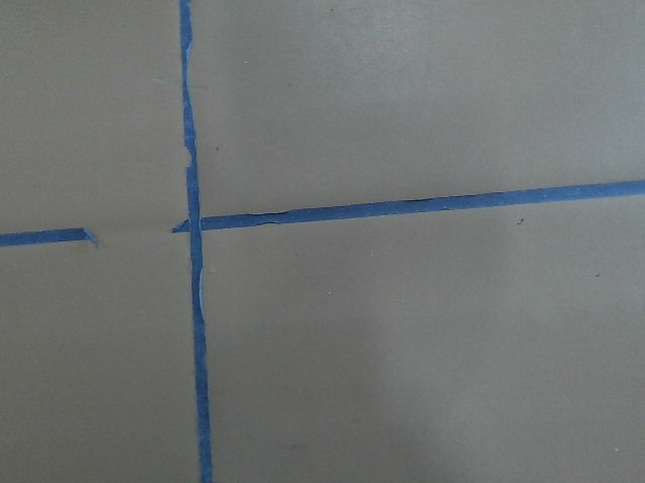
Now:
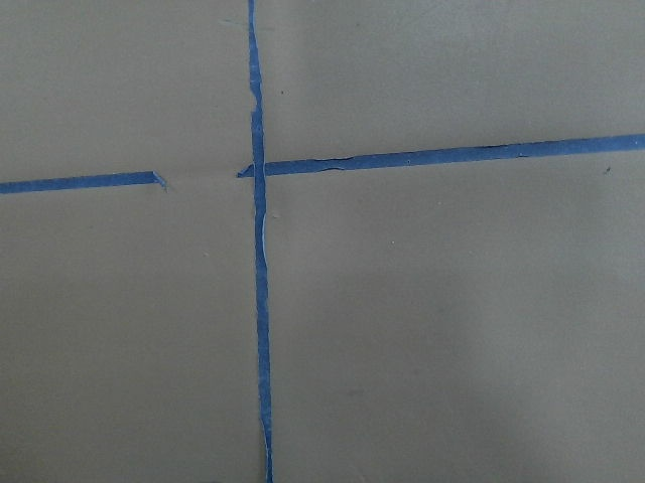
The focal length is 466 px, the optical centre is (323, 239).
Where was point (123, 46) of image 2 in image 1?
[51, 101]
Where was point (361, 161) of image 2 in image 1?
[296, 215]
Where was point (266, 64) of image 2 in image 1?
[200, 121]
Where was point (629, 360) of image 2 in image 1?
[551, 397]
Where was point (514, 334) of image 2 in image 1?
[447, 378]
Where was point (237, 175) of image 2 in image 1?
[172, 230]
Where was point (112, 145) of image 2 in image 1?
[39, 201]
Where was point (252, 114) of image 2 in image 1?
[187, 169]
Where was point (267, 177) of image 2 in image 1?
[203, 232]
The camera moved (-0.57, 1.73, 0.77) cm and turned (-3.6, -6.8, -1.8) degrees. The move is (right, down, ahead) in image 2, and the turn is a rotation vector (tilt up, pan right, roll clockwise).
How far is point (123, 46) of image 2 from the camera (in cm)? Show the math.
In image 1: (51, 101)
Lens distortion: small
Without the rotation = (51, 101) rotated by (3.6, 6.8, 1.8) degrees = (121, 70)
Parallax in y = 70 - 46 = 24 px
Pixels from centre = 70 - 239 = -169 px
Depth = (focal length · move down - pixels from centre · move ahead) / parallax = (466 · 1.73 - (-169) · 0.77) / 24 = (806.18 - (-130.13)) / 24 = 936.31 / 24 = 39.0 cm
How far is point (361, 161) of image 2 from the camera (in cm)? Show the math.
In image 1: (296, 215)
Lens distortion: small
Without the rotation = (296, 215) rotated by (3.6, 6.8, 1.8) degrees = (353, 185)
Parallax in y = 185 - 161 = 24 px
Pixels from centre = 185 - 239 = -54 px
Depth = (focal length · move down - pixels from centre · move ahead) / parallax = (466 · 1.73 - (-54) · 0.77) / 24 = (806.18 - (-41.58)) / 24 = 847.76 / 24 = 35.3 cm
